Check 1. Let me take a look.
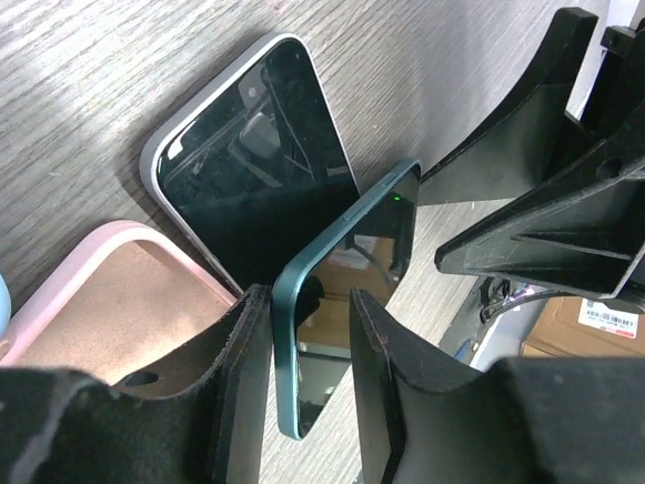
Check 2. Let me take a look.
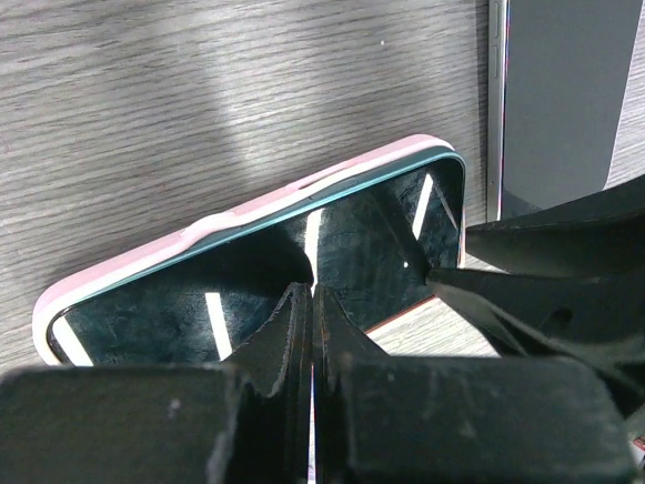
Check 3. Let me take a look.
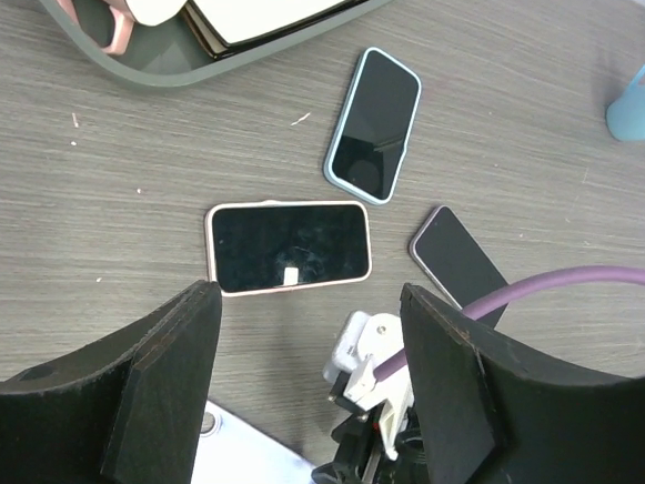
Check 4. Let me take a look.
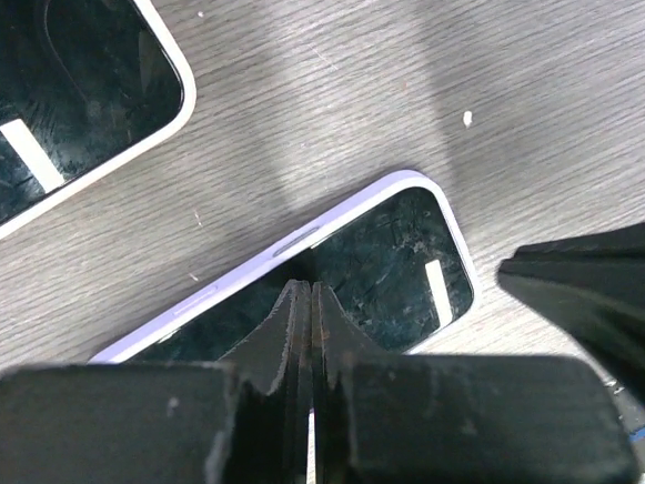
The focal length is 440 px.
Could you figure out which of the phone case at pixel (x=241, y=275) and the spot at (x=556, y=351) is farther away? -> spot at (x=556, y=351)
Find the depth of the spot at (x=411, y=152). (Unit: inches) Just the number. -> 6.2
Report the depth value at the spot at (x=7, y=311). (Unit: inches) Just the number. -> 5.6
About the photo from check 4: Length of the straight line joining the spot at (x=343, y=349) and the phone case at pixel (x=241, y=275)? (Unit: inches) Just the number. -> 2.9
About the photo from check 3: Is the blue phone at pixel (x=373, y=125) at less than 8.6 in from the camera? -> no
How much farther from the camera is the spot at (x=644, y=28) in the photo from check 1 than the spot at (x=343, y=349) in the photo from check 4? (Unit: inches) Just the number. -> 3.8
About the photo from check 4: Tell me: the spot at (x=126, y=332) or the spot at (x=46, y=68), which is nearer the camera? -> spot at (x=46, y=68)
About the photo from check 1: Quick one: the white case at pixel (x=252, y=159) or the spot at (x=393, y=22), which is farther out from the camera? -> spot at (x=393, y=22)
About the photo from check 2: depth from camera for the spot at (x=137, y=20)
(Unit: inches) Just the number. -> 4.3
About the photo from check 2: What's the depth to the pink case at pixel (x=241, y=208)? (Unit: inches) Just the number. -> 5.5
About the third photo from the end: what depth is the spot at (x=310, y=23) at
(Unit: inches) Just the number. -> 5.1
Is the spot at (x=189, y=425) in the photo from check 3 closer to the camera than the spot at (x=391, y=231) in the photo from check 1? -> yes
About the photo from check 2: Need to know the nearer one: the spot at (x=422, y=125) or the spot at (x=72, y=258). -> spot at (x=72, y=258)
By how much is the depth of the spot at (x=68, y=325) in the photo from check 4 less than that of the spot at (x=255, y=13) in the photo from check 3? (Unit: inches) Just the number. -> 7.6
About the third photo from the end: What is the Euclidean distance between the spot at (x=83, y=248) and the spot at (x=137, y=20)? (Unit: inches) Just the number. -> 2.6
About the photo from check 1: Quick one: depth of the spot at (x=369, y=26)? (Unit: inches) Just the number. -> 7.2
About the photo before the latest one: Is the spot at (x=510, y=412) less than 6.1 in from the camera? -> yes
